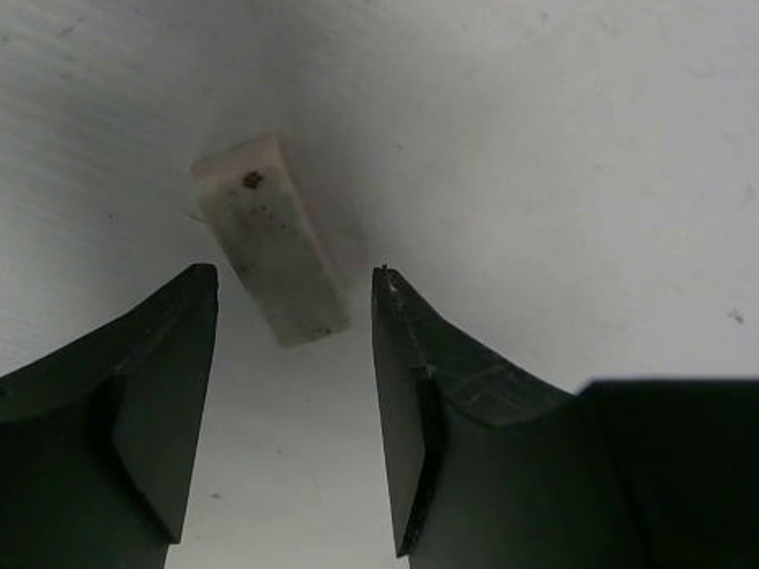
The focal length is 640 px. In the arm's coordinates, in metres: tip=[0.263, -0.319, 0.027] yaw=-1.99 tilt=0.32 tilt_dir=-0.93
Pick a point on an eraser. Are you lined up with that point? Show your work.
Eraser: at (271, 238)
Where the gripper would land: (290, 278)
Error right in the picture ≈ -0.004 m
Error up in the picture ≈ 0.012 m
Picture right, in the arm's axes = (cos(yaw), sin(yaw)) = (cos(-1.99), sin(-1.99)) = (-0.407, -0.913)
Picture up, in the arm's axes = (-sin(yaw), cos(yaw)) = (0.913, -0.407)
Move = error right × picture right + error up × picture up = -0.004 × (-0.407, -0.913) + 0.012 × (0.913, -0.407) = (0.013, -0.001) m
Target = tip + move = (0.263, -0.319) + (0.013, -0.001) = (0.276, -0.320) m
Length of the move = √(0.013² + (-0.001)²) = 0.013 m
Lined up (within 0.02 m)? 0.013 < 0.02, so yes
